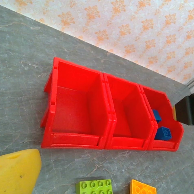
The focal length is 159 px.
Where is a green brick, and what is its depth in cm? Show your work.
Position in the image: (94, 186)
Endpoints: (75, 186), (112, 186)
Span in pixels = 112 - 75 = 37 px
Actual span: about 6.8 cm
Distance from the camera = focal length * actual span / span in pixels = 159 * 6.8 / 37 = 29.2 cm
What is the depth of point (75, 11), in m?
0.545
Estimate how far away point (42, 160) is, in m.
0.277
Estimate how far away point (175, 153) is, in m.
0.490
